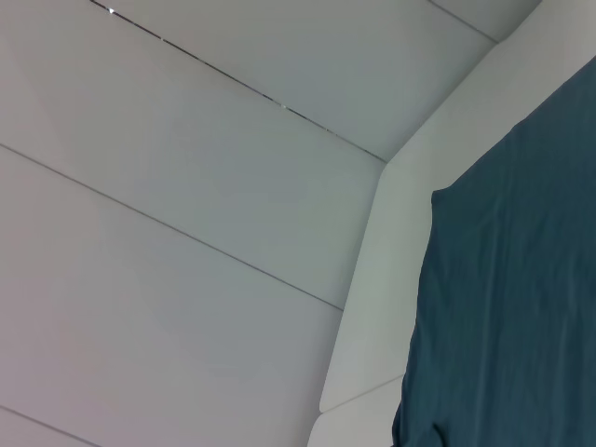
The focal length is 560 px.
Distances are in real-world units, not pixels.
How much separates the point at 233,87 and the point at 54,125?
1.136ft

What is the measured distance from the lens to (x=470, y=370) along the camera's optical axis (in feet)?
1.932

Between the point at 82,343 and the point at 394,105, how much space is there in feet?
2.345

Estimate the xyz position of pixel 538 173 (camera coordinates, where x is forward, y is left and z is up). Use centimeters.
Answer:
(64.2, -26.6, 6.0)

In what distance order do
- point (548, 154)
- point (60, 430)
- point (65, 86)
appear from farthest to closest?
1. point (65, 86)
2. point (60, 430)
3. point (548, 154)

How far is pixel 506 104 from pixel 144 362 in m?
0.690

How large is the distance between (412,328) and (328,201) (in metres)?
0.453

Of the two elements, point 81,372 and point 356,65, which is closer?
point 81,372

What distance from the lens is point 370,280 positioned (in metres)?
1.016

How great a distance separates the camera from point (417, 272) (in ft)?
2.734

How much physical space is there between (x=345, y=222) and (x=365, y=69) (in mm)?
307

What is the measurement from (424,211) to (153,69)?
0.591 meters

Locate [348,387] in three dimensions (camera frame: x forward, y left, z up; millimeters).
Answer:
(884, -71, -253)

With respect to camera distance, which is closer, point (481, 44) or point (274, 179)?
point (481, 44)

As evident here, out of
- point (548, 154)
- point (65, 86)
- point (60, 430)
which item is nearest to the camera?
point (548, 154)

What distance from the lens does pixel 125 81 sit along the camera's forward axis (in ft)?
3.520

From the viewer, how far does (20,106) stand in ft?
3.263

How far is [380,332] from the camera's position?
0.863 metres

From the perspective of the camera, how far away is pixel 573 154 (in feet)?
1.952

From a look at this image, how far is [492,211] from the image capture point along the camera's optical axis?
701mm

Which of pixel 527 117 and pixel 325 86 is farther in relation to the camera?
pixel 325 86

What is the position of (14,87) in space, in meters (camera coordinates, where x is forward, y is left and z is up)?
(1.002, 0.508, 0.245)

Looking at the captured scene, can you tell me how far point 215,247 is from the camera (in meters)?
1.041
